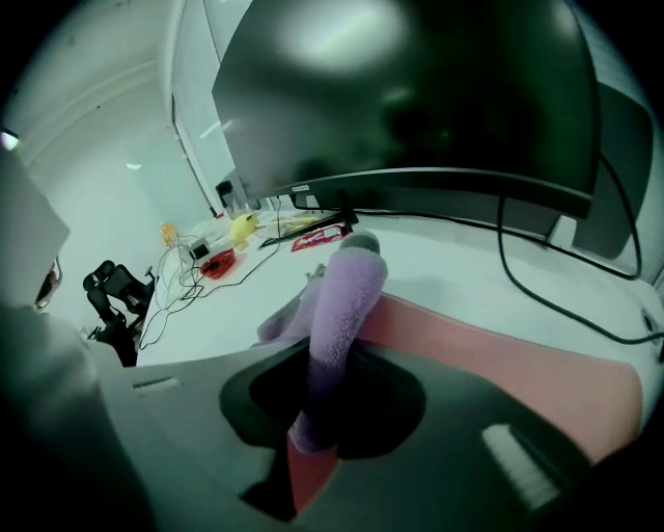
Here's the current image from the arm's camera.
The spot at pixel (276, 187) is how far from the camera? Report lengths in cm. ~28.5 cm.
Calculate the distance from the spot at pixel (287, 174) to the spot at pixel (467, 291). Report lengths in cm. ~30.1 cm.
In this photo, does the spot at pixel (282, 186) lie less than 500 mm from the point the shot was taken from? Yes.
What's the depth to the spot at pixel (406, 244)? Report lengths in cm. ~23.4 cm.
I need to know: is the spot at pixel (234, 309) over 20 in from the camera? No.
